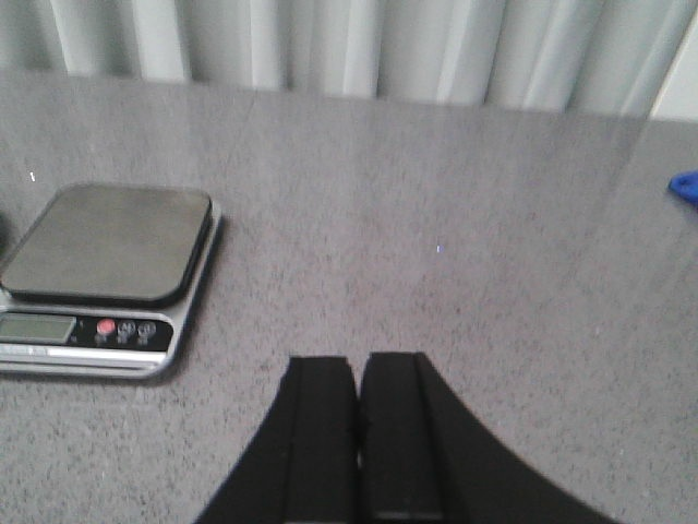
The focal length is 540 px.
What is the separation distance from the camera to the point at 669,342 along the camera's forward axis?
0.448 m

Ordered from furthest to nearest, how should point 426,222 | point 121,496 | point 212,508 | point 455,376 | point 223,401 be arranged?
point 426,222 > point 455,376 > point 223,401 > point 121,496 > point 212,508

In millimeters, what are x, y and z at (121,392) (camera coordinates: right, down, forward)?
(-155, 99, 376)

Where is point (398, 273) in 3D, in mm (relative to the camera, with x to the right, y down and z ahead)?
(48, 22, 488)

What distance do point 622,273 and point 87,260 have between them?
47.0 centimetres

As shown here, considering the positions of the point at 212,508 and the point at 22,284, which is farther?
the point at 22,284

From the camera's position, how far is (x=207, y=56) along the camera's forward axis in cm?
76.6

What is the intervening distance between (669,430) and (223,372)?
0.321 metres

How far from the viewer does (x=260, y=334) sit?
42.2 centimetres

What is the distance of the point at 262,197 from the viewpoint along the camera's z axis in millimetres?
562

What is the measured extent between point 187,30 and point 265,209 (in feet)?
1.118

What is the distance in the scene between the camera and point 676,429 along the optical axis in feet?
1.261

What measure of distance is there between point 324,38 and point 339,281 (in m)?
0.417

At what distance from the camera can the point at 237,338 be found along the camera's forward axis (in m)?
0.418

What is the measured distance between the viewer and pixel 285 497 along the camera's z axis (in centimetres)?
7.0

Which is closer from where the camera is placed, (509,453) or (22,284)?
(509,453)

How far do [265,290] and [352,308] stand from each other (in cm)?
7.6

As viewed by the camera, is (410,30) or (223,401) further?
(410,30)

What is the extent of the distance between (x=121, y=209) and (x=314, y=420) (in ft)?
1.426

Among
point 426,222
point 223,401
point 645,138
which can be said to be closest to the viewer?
point 223,401

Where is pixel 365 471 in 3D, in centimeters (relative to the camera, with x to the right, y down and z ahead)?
(0.3, 3.2, 7.9)

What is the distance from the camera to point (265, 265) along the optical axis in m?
0.483

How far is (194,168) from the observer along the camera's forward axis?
0.594 meters
